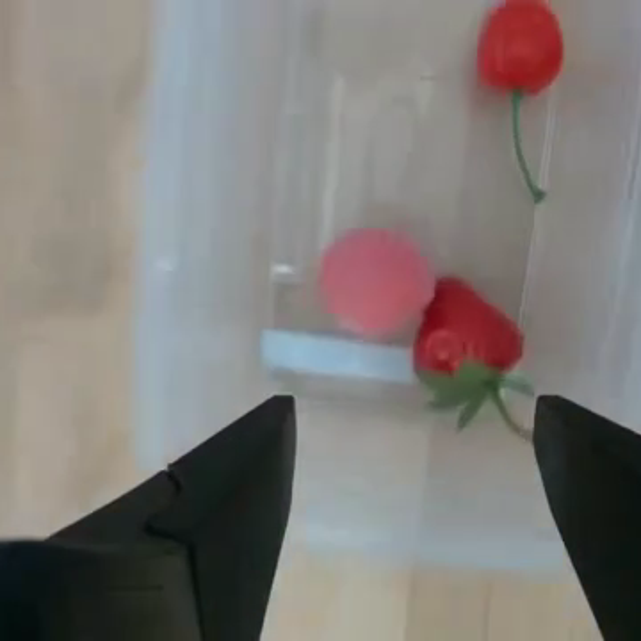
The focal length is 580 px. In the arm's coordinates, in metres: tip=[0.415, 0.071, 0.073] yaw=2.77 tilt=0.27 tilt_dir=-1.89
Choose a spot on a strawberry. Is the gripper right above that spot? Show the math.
Strawberry: pixel (467, 333)
Where the gripper would land: (404, 365)
Error right in the picture ≈ 0.016 m
Error up in the picture ≈ 0.013 m
Picture right, in the arm's axes = (cos(yaw), sin(yaw)) = (cos(2.77), sin(2.77)) = (-0.932, 0.363)
Picture up, in the arm's axes = (-sin(yaw), cos(yaw)) = (-0.363, -0.932)
Move = error right × picture right + error up × picture up = 0.016 × (-0.932, 0.363) + 0.013 × (-0.363, -0.932) = (-0.020, -0.006) m
Goal = tip + move = (0.415, 0.071) + (-0.020, -0.006) = (0.395, 0.065) m
Length of the move = √((-0.020)² + (-0.006)²) = 0.021 m
Lined up (within 0.02 m)? 0.021 ≥ 0.02, so no
